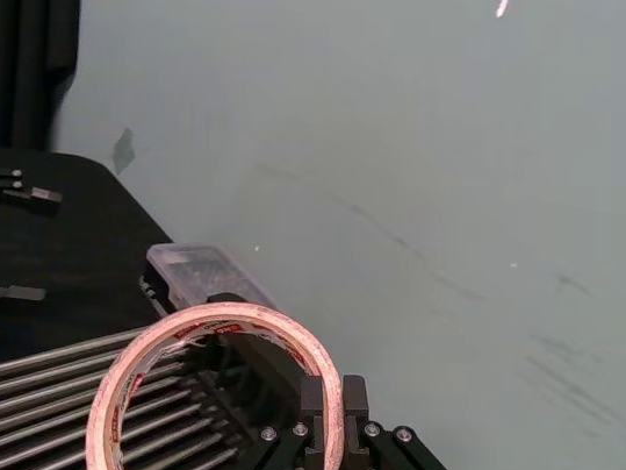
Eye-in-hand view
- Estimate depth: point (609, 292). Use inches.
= 11.0
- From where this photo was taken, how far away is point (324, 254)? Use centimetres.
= 44.9
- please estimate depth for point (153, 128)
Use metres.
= 0.688
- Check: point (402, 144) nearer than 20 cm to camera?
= No.
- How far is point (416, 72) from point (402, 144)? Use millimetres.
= 58
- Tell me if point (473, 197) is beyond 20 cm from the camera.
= Yes.
